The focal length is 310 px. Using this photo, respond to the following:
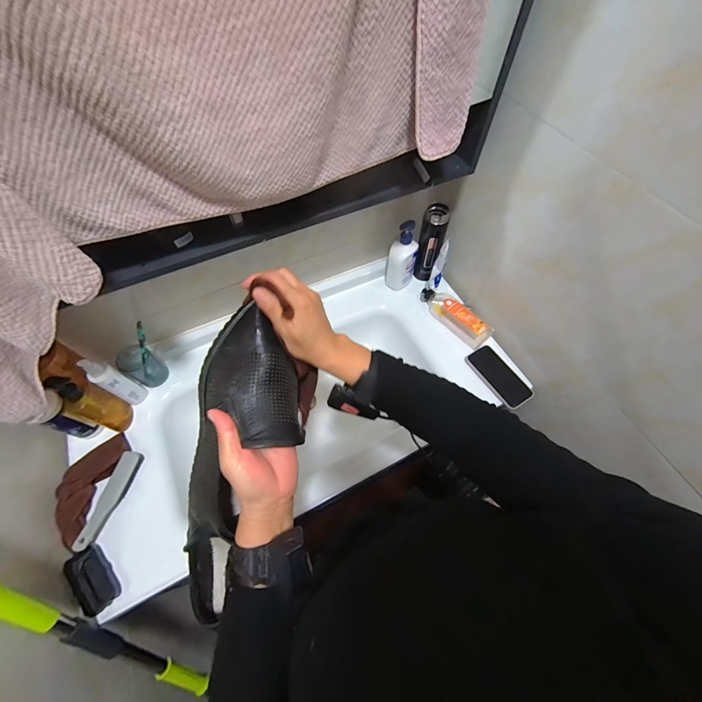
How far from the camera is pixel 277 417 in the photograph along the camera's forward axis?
346 millimetres

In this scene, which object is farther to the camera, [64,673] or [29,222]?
[64,673]

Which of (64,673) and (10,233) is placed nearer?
(10,233)

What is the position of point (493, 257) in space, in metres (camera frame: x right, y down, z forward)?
(0.347, -0.228, 0.766)

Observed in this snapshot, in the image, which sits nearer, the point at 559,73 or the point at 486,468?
the point at 486,468

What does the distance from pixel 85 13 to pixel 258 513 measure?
0.444m

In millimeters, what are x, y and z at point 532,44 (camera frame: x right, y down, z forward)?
(277, -469, 480)

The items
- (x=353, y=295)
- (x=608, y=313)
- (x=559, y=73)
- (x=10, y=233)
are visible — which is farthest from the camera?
(x=353, y=295)

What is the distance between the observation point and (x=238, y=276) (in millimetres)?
718

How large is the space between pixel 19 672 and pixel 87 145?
0.739 metres

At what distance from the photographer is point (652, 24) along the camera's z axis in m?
0.357

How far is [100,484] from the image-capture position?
646 millimetres

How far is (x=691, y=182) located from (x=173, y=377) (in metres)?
0.995

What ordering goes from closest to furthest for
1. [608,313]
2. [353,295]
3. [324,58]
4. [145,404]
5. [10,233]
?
[10,233] < [324,58] < [608,313] < [145,404] < [353,295]

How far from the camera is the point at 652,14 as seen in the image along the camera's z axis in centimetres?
35.4

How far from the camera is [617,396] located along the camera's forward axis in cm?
59.3

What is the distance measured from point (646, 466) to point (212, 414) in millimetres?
748

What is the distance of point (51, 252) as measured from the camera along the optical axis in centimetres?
32.2

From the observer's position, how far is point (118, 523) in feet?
2.001

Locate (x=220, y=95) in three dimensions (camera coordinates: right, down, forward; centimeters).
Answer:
(-13.4, -26.3, 32.3)

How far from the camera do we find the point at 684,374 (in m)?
0.478

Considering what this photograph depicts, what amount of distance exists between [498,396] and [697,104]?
548 millimetres

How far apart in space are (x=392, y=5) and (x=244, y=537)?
58.0cm
